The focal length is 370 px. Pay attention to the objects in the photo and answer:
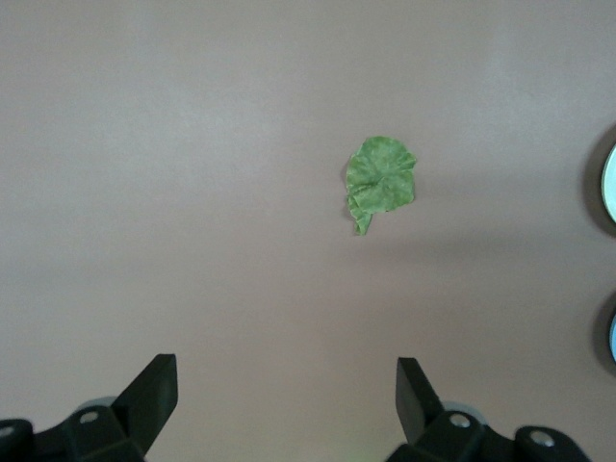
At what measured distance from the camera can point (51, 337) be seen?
2.088 feet

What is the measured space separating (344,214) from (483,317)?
284 mm

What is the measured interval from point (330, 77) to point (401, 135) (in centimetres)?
13.4

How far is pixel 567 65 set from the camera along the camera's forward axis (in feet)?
1.723

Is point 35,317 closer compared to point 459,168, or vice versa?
point 459,168

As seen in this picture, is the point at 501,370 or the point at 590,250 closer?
the point at 590,250

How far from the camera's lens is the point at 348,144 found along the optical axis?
0.557 m

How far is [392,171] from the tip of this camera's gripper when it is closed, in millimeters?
442

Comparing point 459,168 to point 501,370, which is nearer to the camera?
point 459,168

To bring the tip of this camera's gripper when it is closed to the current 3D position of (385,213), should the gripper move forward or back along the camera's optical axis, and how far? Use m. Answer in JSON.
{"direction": "forward", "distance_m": 0.411}

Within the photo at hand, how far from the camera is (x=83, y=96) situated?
55.6 cm

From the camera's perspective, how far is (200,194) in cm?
57.9

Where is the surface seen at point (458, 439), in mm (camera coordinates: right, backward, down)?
(39, -97, 54)

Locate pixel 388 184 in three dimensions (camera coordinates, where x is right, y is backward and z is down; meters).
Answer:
(0.115, -0.557, -0.076)

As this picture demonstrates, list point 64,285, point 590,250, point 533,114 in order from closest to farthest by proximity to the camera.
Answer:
point 533,114, point 590,250, point 64,285

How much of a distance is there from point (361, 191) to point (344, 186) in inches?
1.11

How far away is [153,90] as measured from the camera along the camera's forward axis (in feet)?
1.807

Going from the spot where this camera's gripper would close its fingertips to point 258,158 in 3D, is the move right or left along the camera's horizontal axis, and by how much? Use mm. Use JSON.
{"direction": "left", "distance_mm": 69}

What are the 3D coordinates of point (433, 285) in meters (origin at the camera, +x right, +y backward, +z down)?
(0.196, -0.595, 0.080)

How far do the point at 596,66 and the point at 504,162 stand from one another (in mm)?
175

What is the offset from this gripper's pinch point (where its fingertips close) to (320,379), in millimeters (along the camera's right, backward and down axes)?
(26, -470, 184)

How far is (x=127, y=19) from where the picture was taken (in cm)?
53.3

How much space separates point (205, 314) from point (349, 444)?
344 millimetres

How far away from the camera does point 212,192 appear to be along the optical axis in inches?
22.75

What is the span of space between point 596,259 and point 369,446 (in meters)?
0.486

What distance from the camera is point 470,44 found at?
1.719 feet

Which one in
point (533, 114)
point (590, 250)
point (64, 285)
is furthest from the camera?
point (64, 285)
